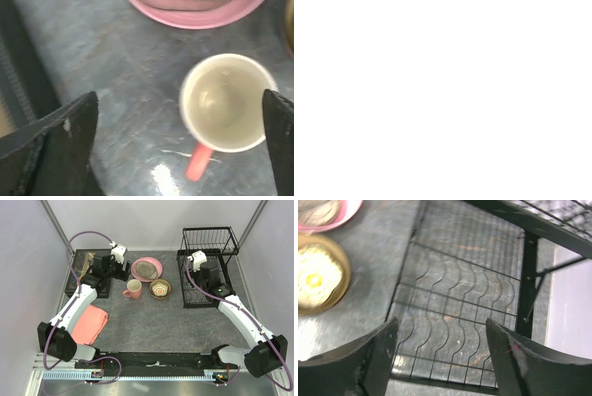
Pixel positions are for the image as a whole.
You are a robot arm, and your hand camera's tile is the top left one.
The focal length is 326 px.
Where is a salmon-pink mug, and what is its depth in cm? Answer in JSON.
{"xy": [228, 105], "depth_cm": 31.6}
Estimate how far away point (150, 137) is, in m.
0.373
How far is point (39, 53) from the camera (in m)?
0.399
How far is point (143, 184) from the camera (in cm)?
36.4
